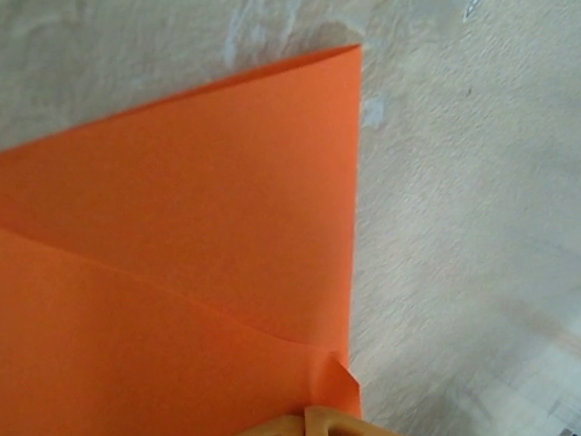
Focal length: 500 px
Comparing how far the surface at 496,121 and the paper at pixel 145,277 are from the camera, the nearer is the paper at pixel 145,277.
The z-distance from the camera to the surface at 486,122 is 9.2 cm.
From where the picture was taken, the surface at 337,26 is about 5.9 cm away.
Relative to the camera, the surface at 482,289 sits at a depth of 12.8 cm.
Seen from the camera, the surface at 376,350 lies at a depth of 10.1 cm.
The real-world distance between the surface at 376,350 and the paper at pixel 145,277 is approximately 6.0 cm.
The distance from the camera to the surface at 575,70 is 10.9 cm.
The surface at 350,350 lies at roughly 9.3 cm from the camera.
